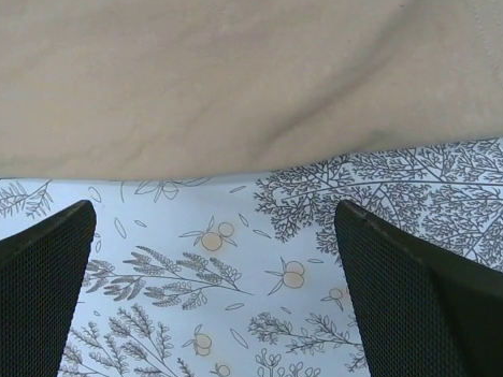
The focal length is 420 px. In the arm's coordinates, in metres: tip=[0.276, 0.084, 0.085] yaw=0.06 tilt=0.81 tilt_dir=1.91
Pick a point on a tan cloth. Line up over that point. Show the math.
Tan cloth: at (65, 35)
Going straight down, the gripper lands at: (255, 179)
Error right in the picture ≈ -0.110 m
Error up in the picture ≈ 0.079 m
Picture right, in the arm's axes = (cos(yaw), sin(yaw)) = (cos(0.06), sin(0.06)) = (0.998, 0.060)
Picture up, in the arm's axes = (-sin(yaw), cos(yaw)) = (-0.060, 0.998)
Move = error right × picture right + error up × picture up = -0.110 × (0.998, 0.060) + 0.079 × (-0.060, 0.998) = (-0.115, 0.072) m
New position = tip + move = (0.276, 0.084) + (-0.115, 0.072) = (0.161, 0.156) m
Length of the move = √((-0.115)² + 0.072²) = 0.136 m
Lined up before moving (within 0.02 m)? 0.136 ≥ 0.02, so no
